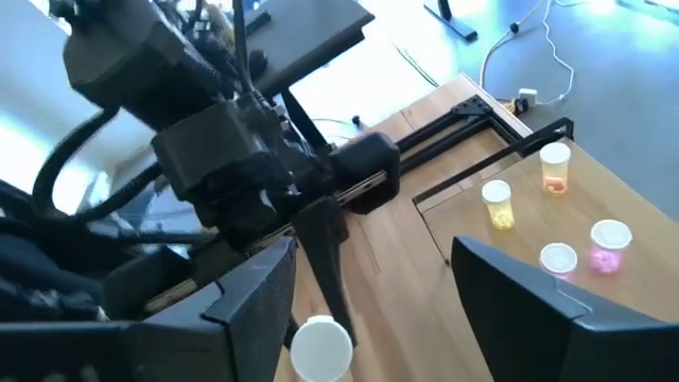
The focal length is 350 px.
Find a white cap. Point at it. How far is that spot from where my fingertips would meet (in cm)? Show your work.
Where the fingertips would meet: pixel (380, 249), depth ~ 10.9 cm
White cap: pixel (321, 348), depth ~ 14.6 cm
Forward = object depth - fingertip depth = 14.6 - 10.9 = 3.7 cm
Right of the fingertips ~ -2.1 cm
Down from the fingertips ~ 4.9 cm
Total distance = sqrt(forward**2 + right**2 + down**2) = sqrt(3.7**2 + (-2.1)**2 + 4.9**2) = 6.5 cm
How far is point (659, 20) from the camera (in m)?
1.64
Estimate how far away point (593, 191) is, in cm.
35.8
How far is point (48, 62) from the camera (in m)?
2.73
